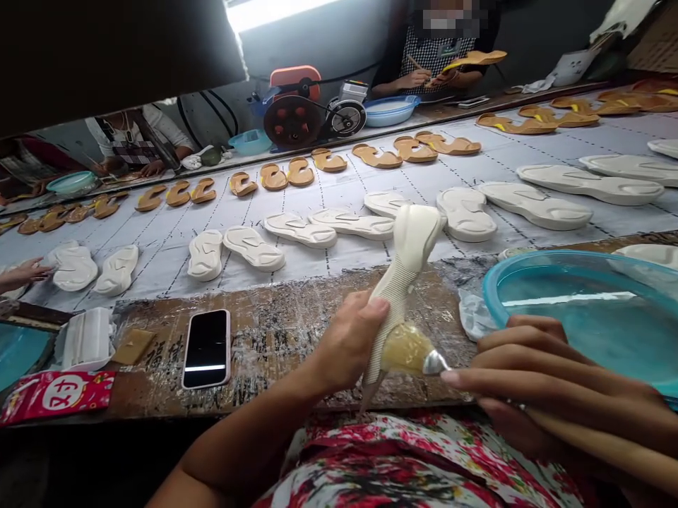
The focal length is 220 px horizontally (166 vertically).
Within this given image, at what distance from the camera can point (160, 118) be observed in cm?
95.1

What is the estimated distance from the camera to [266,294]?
42.2 cm

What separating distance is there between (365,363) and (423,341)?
4.7cm

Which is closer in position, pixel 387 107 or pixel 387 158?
pixel 387 158

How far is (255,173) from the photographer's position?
89.4 cm

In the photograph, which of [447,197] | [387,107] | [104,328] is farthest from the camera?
[387,107]

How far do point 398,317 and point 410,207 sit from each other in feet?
0.388

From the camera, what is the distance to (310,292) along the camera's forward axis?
423 millimetres

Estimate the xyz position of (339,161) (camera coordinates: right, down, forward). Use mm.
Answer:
(-4, -466, 879)

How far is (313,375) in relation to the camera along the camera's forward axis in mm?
174

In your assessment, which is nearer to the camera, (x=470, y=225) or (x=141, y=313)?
(x=141, y=313)

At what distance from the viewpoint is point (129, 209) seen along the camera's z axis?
788 mm

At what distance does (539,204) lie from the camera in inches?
22.75

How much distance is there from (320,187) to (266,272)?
17.82 inches

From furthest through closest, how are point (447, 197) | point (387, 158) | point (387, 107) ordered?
point (387, 107) > point (387, 158) > point (447, 197)

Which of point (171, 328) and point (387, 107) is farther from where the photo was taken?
point (387, 107)

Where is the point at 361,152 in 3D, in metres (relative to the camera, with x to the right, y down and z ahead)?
(0.079, -0.528, 0.920)

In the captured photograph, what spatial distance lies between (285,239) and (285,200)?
24.4 cm

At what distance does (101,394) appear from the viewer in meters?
0.287

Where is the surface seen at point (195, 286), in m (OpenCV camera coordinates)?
(-0.346, 0.106, 0.488)

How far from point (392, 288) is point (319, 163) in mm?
867

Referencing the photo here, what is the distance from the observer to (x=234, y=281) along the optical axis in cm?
48.7

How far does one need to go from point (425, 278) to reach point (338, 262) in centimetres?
17.5
